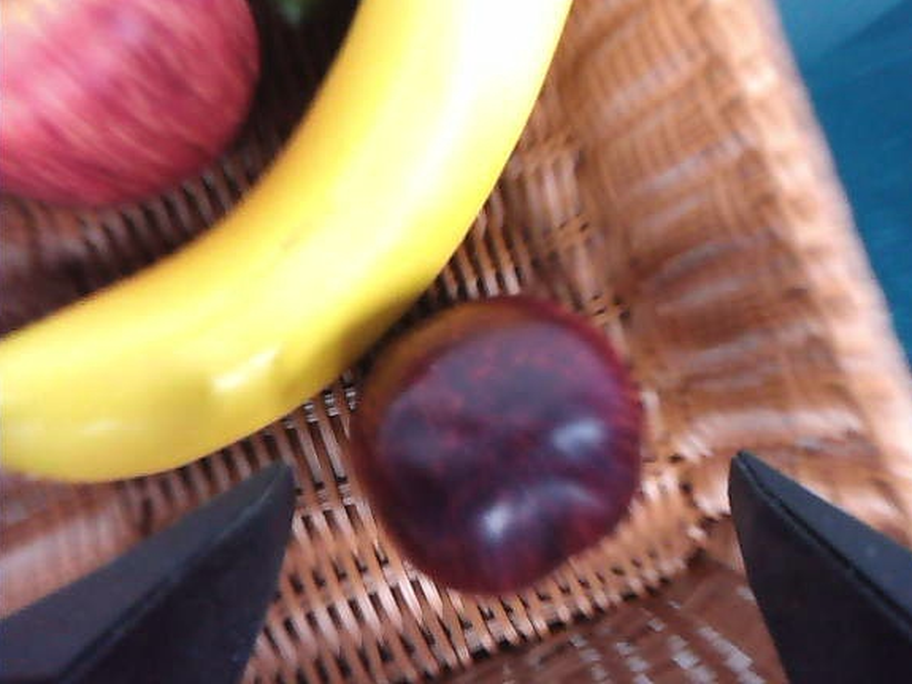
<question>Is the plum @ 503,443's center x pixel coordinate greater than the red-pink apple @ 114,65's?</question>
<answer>yes</answer>
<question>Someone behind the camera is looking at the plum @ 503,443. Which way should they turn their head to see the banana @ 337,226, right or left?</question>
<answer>left</answer>
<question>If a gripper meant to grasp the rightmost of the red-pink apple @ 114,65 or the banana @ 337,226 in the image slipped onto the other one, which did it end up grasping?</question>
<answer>the red-pink apple</answer>
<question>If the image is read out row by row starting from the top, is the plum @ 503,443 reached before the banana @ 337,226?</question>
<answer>no</answer>
